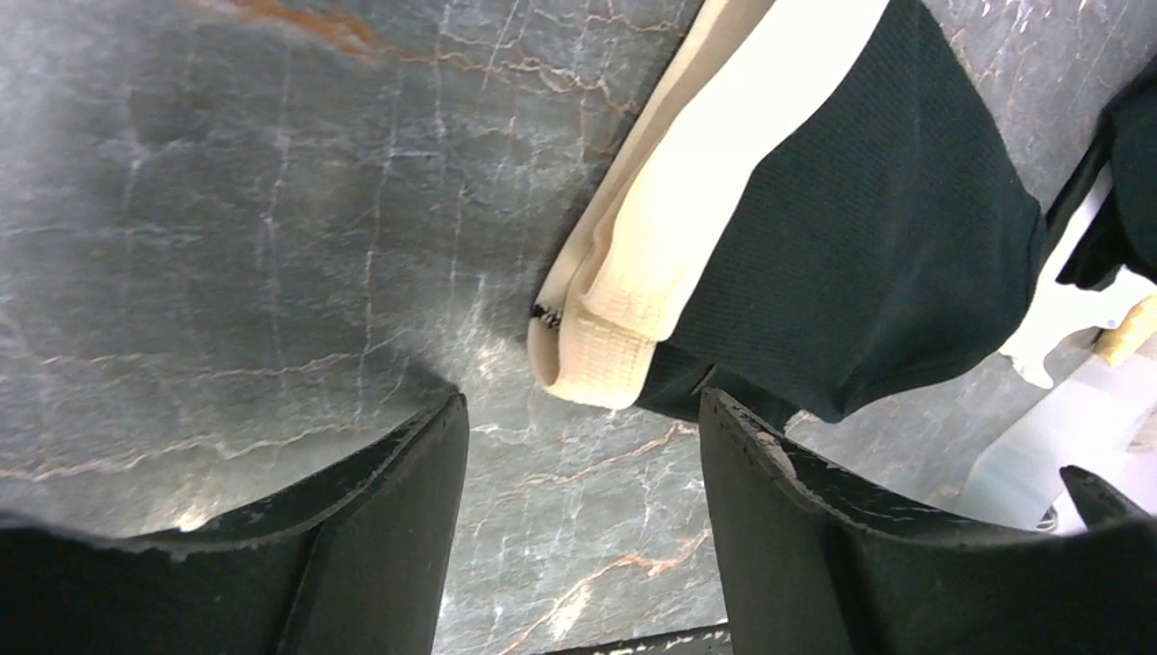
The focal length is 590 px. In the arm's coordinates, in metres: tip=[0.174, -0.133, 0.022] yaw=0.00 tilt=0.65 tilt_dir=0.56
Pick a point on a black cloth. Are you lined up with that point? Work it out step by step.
Black cloth: pixel (865, 287)
Spot straight below the gripper: (568, 391)
Offset right in the image ≈ 0.120 m
Offset up in the image ≈ -0.002 m
Image right, in the arm's axes = (cos(yaw), sin(yaw)) = (cos(0.00), sin(0.00)) = (1.000, 0.000)
Image up, in the arm's axes = (-sin(yaw), cos(yaw)) = (0.000, 1.000)
Move = offset right × image right + offset up × image up = 0.120 × (1.000, 0.000) + (-0.002) × (0.000, 1.000) = (0.120, -0.002) m
Target = tip + move = (0.174, -0.133) + (0.120, -0.002) = (0.294, -0.135) m
Distance to move = √(0.120² + (-0.002)²) = 0.120 m
Lined up (within 0.02 m)? 0.120 ≥ 0.02, so no
